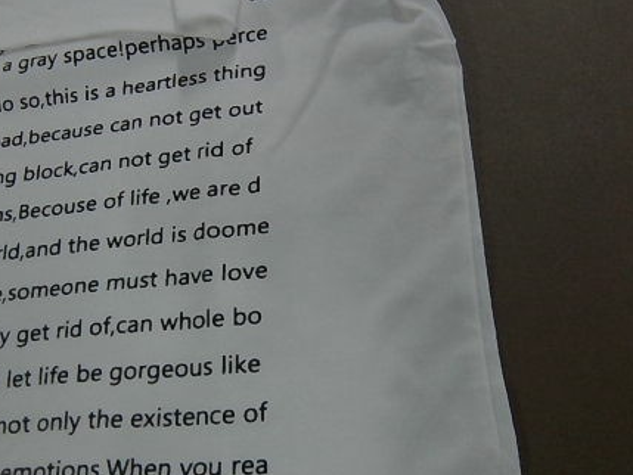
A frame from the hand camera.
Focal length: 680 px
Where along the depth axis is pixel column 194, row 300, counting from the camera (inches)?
About 13.1 inches from the camera.

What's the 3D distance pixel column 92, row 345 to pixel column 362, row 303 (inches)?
Close to 5.4 inches.

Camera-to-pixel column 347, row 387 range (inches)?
Roughly 12.0 inches from the viewpoint.

